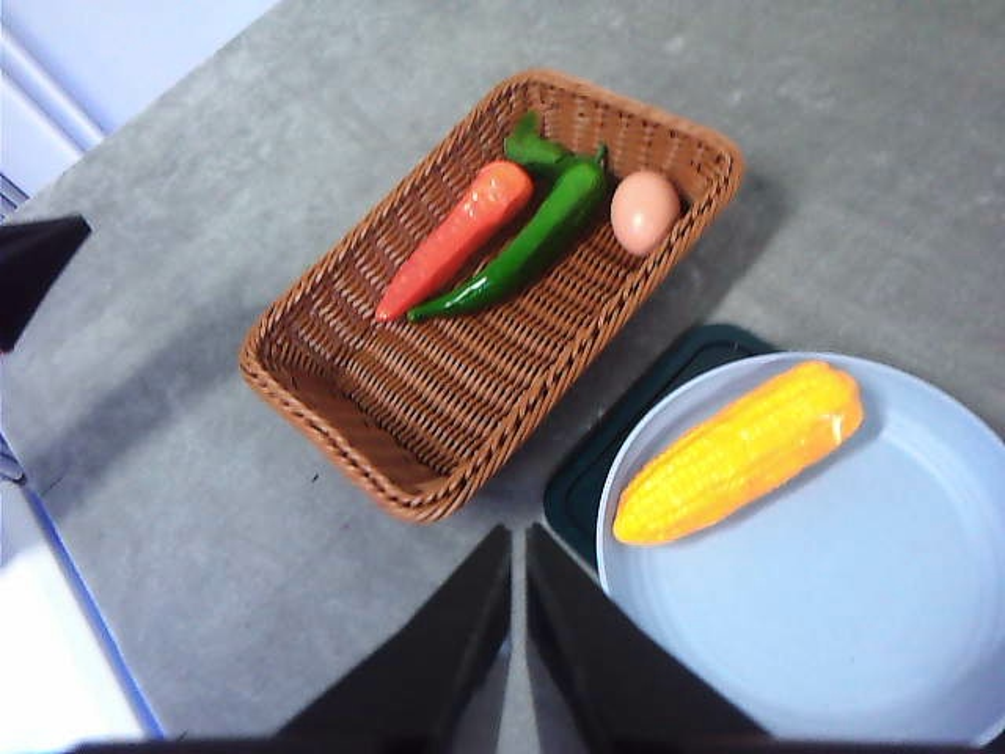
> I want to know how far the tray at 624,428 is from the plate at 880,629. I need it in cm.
My estimate is 15.7 cm.
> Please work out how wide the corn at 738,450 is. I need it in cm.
Around 4.5 cm across.
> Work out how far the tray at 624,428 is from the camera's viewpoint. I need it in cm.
Roughly 40.7 cm from the viewpoint.
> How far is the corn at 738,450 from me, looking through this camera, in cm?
It's 33.5 cm away.
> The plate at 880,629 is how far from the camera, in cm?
32.3 cm, roughly.
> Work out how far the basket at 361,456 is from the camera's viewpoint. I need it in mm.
That's 378 mm.
